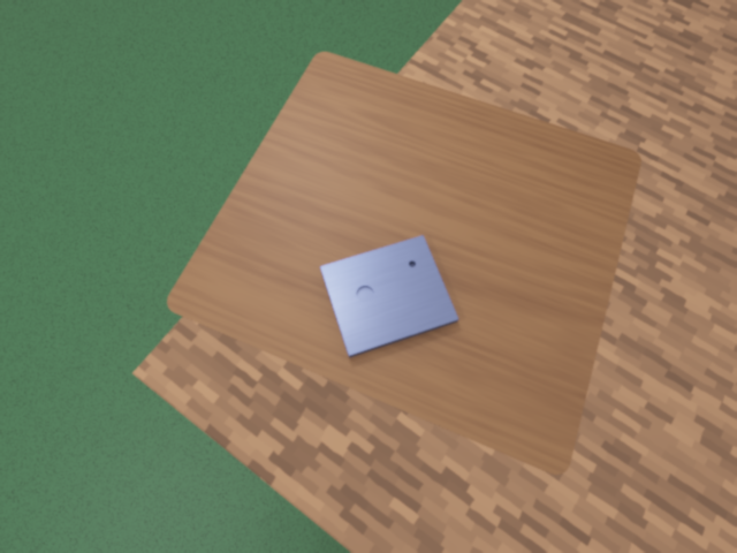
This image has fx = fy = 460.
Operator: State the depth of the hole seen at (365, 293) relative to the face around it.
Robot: 3mm
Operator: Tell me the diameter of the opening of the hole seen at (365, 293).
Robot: 19mm
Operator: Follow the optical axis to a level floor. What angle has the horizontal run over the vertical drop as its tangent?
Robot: 21°
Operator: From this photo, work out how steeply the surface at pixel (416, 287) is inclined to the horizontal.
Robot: 0°
